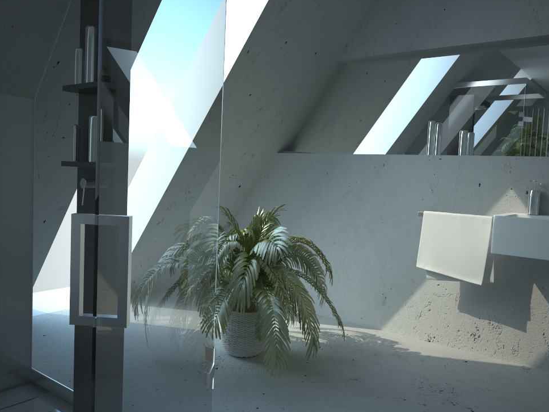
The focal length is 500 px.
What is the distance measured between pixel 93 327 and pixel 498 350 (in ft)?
9.70

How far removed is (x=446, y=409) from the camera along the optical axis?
2349 mm

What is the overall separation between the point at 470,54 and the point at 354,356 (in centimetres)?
203

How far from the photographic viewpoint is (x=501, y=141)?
312 centimetres

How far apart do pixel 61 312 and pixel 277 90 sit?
6.67 ft

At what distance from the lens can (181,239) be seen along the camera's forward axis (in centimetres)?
113

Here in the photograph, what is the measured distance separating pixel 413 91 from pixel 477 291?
4.58ft

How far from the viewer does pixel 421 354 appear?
307 centimetres

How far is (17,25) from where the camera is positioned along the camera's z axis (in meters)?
2.10

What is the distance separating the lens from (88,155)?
2005 mm

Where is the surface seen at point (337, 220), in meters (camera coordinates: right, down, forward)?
(0.46, 0.11, 3.72)

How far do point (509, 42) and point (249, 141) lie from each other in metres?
1.81

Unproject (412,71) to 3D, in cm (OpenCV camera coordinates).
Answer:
(95, -93, 346)

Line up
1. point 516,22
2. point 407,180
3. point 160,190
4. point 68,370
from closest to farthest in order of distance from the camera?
1. point 160,190
2. point 68,370
3. point 516,22
4. point 407,180

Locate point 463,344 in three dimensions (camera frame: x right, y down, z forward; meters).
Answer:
(1.19, 0.88, 3.18)

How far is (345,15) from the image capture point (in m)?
3.42

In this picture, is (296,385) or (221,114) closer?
(221,114)

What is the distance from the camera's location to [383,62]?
141 inches

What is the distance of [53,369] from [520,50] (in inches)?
123

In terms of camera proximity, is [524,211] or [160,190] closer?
[160,190]

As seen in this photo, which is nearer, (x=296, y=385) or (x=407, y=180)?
(x=296, y=385)

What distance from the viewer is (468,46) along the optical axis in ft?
10.4

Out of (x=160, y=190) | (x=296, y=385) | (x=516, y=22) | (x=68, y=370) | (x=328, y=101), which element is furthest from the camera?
(x=328, y=101)
